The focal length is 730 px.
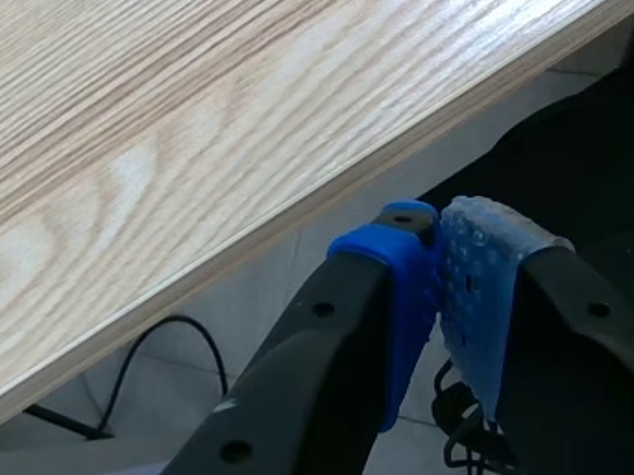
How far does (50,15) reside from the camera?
0.640 feet

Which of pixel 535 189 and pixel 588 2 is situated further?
pixel 535 189

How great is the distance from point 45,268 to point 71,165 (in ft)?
0.09

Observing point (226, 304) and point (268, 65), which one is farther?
point (226, 304)

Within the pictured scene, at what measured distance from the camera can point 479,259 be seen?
4.29 inches

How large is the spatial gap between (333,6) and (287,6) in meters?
0.01

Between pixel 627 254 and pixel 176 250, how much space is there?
0.26 meters

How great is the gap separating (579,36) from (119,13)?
0.12 meters

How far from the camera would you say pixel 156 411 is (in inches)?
37.66

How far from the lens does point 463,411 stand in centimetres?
43.7

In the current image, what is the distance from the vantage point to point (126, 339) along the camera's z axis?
0.591 feet

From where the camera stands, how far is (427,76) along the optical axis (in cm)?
15.9

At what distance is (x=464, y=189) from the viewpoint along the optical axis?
380 mm

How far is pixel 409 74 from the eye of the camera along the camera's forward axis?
0.16m

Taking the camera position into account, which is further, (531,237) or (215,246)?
(215,246)

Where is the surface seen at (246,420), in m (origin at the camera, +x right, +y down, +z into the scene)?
(-0.007, 0.018, 0.072)

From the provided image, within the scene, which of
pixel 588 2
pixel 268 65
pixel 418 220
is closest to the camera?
pixel 418 220

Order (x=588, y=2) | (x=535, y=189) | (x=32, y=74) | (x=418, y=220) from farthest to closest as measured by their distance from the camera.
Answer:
1. (x=535, y=189)
2. (x=32, y=74)
3. (x=588, y=2)
4. (x=418, y=220)

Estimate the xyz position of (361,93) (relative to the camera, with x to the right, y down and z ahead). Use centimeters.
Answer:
(1.0, -3.3, 16.4)

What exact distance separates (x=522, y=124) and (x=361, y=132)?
0.788ft

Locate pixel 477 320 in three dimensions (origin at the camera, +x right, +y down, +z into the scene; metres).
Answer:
(0.025, 0.013, 0.111)

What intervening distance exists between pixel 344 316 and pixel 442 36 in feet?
0.30

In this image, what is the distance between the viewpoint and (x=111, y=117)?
0.18m
